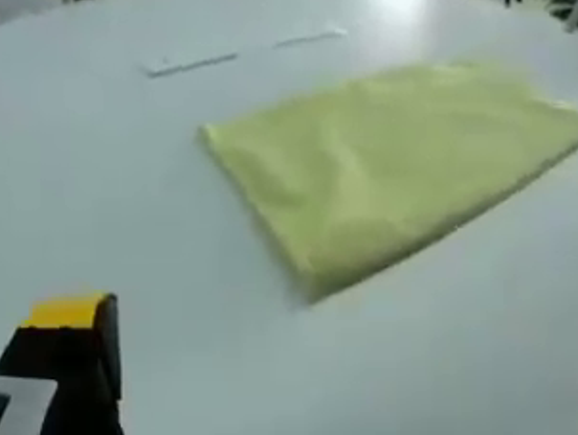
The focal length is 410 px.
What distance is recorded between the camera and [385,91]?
0.421 m

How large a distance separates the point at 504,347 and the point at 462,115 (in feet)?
0.837

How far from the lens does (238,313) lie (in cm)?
24.7

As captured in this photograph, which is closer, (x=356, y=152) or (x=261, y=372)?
(x=261, y=372)

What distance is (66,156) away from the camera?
0.367 metres

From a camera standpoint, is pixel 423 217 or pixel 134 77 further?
pixel 134 77

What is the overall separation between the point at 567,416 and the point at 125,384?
24.7 cm

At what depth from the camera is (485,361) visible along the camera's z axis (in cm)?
20.5

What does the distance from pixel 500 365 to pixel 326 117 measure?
0.908 feet

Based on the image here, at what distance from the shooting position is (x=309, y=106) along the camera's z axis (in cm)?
40.7

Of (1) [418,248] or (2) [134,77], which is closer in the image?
(1) [418,248]

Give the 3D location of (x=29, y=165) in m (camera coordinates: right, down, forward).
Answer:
(-0.271, -0.036, 0.357)

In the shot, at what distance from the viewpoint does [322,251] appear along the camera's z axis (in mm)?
271

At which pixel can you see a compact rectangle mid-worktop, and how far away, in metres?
(10, 175), 0.346 metres

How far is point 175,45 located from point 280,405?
52.8 centimetres

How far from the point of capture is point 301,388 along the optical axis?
0.691 ft

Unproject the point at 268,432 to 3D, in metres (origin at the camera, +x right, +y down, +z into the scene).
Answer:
(-0.014, 0.115, 0.194)

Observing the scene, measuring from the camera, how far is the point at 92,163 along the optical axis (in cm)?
35.7
